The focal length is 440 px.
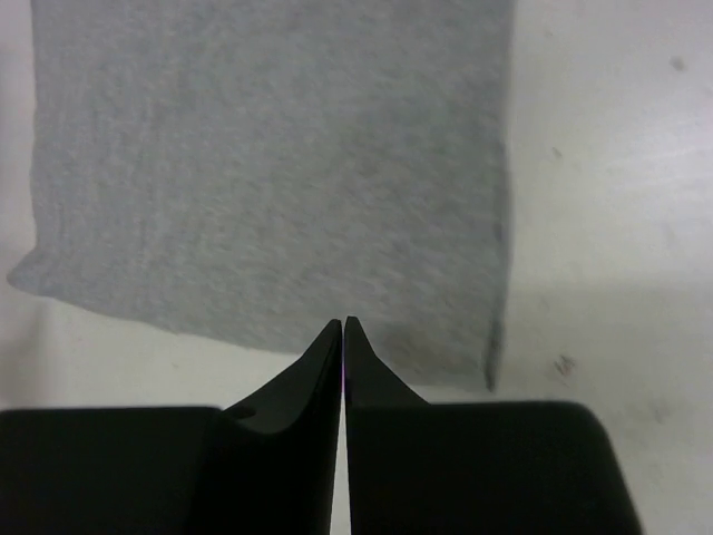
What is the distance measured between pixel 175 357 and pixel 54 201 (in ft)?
0.70

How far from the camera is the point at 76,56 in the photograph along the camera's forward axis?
35.7 centimetres

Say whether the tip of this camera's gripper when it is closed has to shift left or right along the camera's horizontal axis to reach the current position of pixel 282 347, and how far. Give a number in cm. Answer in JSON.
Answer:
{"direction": "left", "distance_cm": 3.7}

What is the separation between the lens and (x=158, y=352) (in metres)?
0.31

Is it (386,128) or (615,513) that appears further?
(386,128)

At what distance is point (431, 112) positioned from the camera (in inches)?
7.42

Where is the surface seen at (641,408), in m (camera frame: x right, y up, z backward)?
(0.098, -0.047, -0.150)

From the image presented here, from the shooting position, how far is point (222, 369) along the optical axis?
0.27 meters

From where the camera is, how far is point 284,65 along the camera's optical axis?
233 mm

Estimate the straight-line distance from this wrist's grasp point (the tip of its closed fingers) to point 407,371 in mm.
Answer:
63

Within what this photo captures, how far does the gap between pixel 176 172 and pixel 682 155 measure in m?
0.27

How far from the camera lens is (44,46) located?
0.39 m

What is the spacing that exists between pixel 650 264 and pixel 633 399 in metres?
0.05

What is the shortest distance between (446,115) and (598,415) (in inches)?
5.16

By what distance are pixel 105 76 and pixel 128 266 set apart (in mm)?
149

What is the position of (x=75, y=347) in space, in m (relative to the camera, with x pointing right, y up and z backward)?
(-0.246, -0.066, -0.377)

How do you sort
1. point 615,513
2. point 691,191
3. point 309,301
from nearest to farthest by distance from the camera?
point 615,513 < point 691,191 < point 309,301

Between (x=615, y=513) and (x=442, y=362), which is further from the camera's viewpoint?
(x=442, y=362)

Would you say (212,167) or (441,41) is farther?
(212,167)

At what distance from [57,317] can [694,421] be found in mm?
459

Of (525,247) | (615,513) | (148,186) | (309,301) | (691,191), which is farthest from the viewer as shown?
(148,186)

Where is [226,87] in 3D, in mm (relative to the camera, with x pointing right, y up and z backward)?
(-78, 109, -259)

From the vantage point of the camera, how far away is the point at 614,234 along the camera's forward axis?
152 millimetres

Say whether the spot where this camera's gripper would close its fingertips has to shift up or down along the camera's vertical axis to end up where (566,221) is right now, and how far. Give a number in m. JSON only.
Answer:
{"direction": "up", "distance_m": 0.038}

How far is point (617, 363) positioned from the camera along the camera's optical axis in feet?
0.50

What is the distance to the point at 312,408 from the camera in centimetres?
7.8

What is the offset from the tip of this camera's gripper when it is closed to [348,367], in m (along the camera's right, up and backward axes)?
(0.003, -0.003, 0.049)
